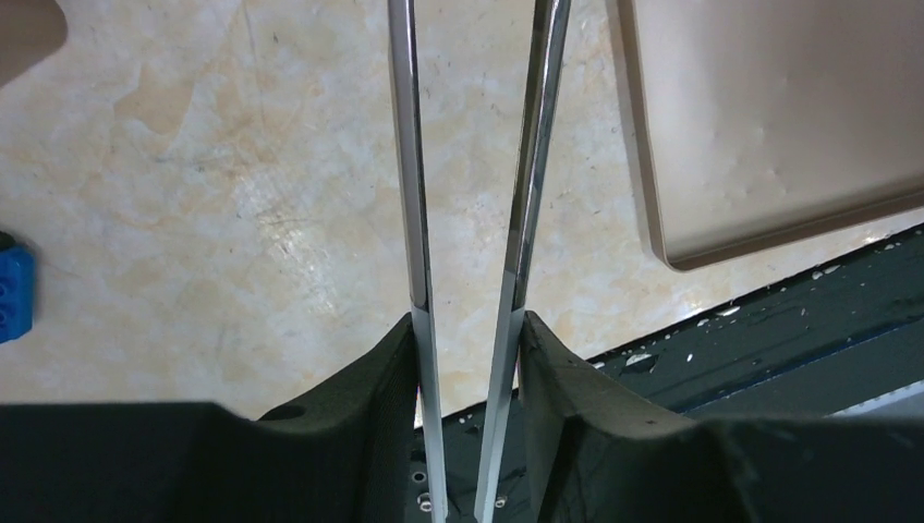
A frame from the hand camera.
Is the blue brick less than 300 millimeters from where the fingers end? (yes/no)
Answer: Yes.
How far to go forward till I'm level with the tray at (771, 87) in mm?
Answer: Approx. 152 millimeters.
Estimate how far the tray at (771, 87) sits to the left or right of the gripper tips. Use mm.
Answer: 162 millimeters right.
